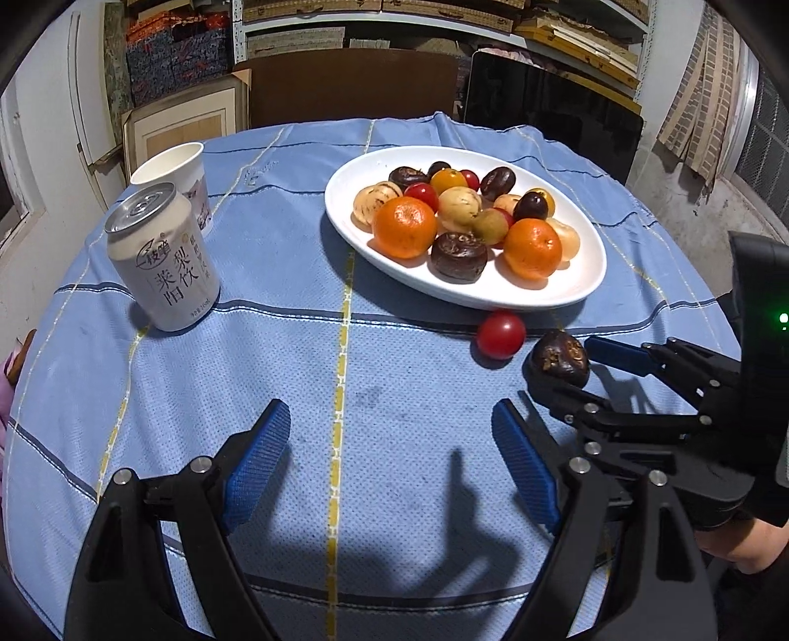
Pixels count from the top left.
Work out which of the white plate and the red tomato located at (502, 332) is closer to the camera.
The nearer one is the red tomato.
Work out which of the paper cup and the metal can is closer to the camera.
The nearer one is the metal can.
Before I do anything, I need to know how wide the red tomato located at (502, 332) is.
About 3.1 centimetres, judging by the image.
